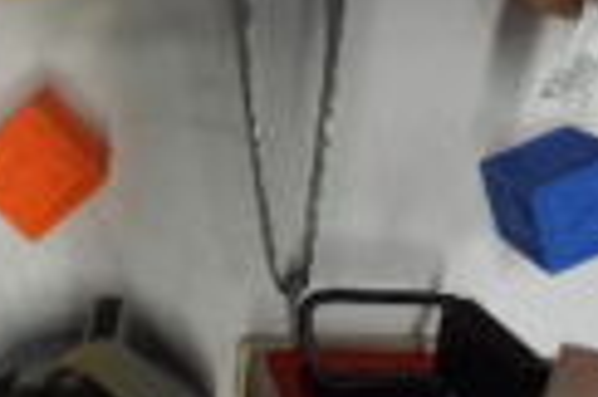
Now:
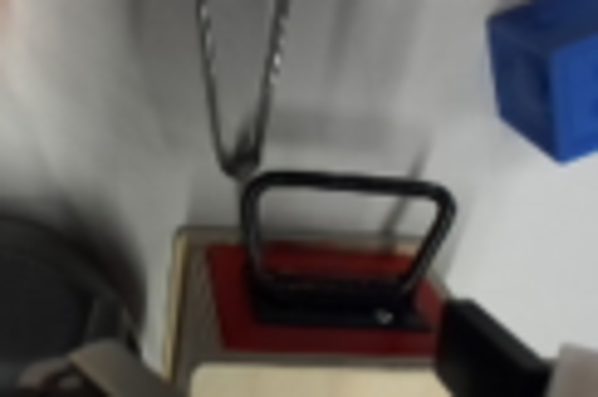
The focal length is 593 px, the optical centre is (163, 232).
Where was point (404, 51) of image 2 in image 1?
[416, 190]
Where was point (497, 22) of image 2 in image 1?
[487, 166]
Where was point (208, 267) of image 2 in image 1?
[270, 369]
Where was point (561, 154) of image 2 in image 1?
[551, 267]
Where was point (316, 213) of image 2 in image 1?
[356, 320]
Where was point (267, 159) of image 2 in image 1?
[315, 280]
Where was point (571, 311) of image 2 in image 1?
out of view
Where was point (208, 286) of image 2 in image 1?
[273, 387]
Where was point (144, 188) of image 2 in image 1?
[213, 306]
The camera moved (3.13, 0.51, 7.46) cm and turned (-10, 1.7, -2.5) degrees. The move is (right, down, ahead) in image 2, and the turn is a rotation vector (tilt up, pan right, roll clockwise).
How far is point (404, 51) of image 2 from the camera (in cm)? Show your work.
Match in image 1: (416, 190)
Lens distortion: small
Corrected for the turn = (416, 190) rotated by (10, -1.7, 2.5) degrees = (406, 96)
Shift in y = 96 − 51 = 45 px
Pixels from centre = 96 − 232 = -136 px
Depth = (focal length × move down − pixels from centre × move ahead) / shift = (593 × 0.51 − (-136) × 7.46) / 45 = (302.43 − (-1014.56)) / 45 = 1316.99 / 45 = 29.3 cm
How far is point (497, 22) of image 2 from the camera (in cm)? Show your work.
Match in image 1: (487, 166)
Lens distortion: small
Corrected for the turn = (487, 166) rotated by (10, -1.7, 2.5) degrees = (480, 74)
Shift in y = 74 − 22 = 52 px
Pixels from centre = 74 − 232 = -158 px
Depth = (focal length × move down − pixels from centre × move ahead) / shift = (593 × 0.51 − (-158) × 7.46) / 52 = (302.43 − (-1178.68)) / 52 = 1481.11 / 52 = 28.5 cm
